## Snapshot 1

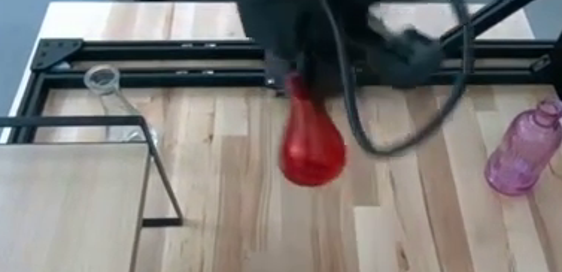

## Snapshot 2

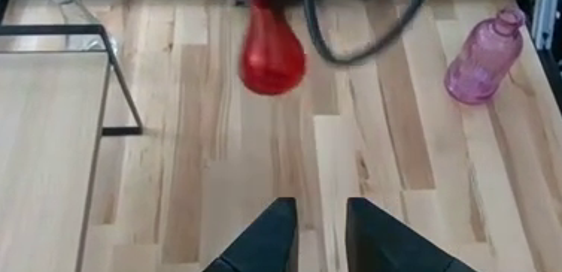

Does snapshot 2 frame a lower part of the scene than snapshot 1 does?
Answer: Yes.
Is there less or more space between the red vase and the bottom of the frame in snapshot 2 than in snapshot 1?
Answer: More.
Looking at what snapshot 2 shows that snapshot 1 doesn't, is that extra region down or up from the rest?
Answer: Down.
